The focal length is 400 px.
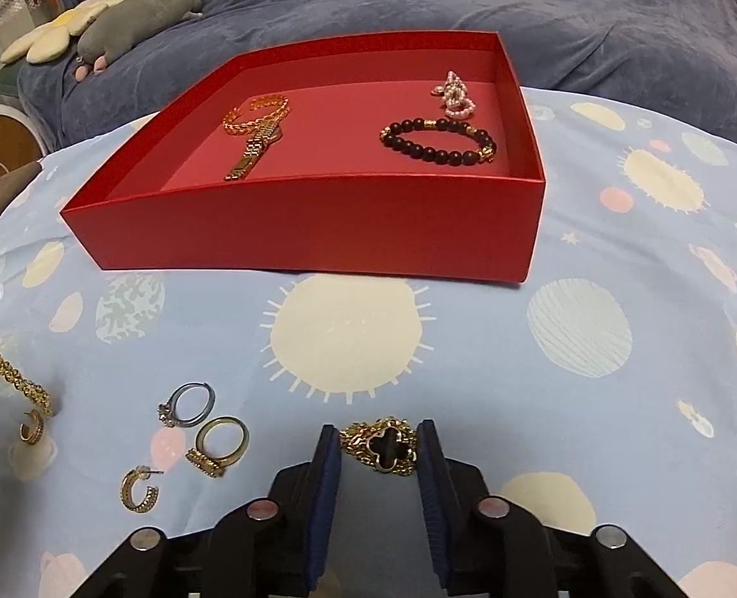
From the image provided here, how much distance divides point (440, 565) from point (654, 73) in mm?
847

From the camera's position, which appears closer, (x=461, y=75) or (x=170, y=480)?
(x=170, y=480)

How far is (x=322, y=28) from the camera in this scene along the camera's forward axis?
0.641 m

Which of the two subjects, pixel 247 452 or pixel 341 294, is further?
pixel 341 294

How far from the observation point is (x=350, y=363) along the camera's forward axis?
0.145 m

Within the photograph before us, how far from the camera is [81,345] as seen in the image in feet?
0.557

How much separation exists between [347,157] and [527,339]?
15.7 cm

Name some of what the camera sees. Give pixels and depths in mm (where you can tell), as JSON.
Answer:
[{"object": "desk", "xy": [663, 365], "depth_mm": 124}, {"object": "black clover-shaped pendant", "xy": [386, 444], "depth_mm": 120}, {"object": "gold chain-link bracelet", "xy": [257, 111]}, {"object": "clear stone", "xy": [186, 406]}, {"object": "gold chain", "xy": [13, 378]}, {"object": "shallow square red cardboard box", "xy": [311, 231], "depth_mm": 154}]

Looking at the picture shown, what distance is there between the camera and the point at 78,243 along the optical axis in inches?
9.14

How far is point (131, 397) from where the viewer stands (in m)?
0.146

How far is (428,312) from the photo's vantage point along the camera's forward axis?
155 mm

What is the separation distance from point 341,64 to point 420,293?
0.850 feet

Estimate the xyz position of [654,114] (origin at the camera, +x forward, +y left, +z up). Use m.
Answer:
(0.256, -0.252, 0.173)

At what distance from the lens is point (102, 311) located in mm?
182

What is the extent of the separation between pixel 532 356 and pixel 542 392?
0.050 feet

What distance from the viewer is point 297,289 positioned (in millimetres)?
171

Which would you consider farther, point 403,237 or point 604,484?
point 403,237

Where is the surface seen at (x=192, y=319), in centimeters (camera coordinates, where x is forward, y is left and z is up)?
(16.9, 8.1, -0.8)
